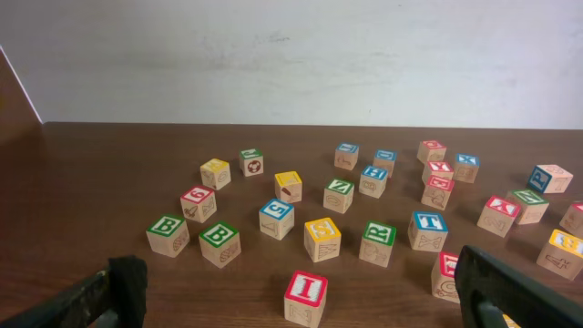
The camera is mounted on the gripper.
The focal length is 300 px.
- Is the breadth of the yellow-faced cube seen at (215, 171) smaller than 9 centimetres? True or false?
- True
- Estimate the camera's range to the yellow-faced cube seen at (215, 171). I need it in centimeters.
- About 41.5 centimetres
